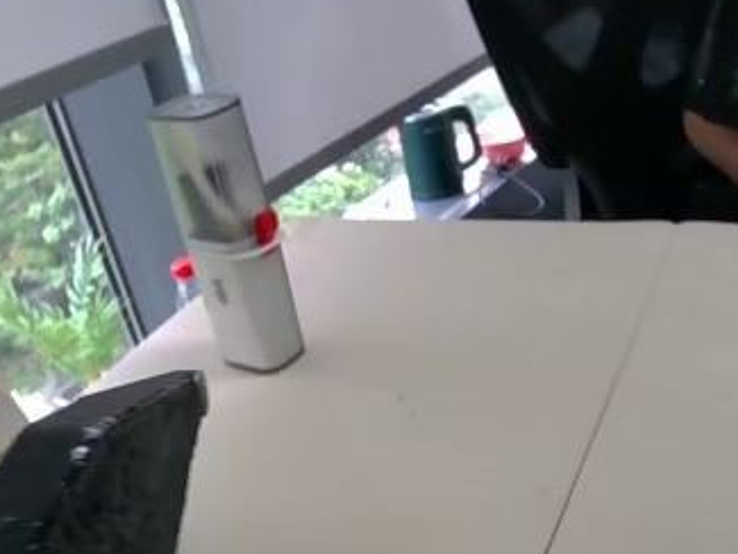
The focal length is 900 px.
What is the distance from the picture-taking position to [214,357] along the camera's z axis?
2.166 ft

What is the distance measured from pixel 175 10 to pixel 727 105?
0.630 m

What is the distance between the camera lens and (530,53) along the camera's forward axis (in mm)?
1140

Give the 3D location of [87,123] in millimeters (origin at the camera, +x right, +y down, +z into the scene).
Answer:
(-334, -181, 1100)

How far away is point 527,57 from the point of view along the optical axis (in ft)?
3.745

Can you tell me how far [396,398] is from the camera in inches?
22.77

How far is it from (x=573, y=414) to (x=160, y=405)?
0.470m

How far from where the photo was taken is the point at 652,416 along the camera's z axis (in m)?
0.516

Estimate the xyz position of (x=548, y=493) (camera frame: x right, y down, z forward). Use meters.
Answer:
(0.097, 0.117, 0.471)

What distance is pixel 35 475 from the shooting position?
0.073 metres

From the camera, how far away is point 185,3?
1053 mm

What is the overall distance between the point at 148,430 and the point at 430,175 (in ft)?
5.046

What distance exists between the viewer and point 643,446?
1.620ft

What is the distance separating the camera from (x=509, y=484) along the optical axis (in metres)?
0.484

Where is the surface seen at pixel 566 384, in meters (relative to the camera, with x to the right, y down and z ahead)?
(0.126, 0.069, 0.560)

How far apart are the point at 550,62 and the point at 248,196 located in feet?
2.171
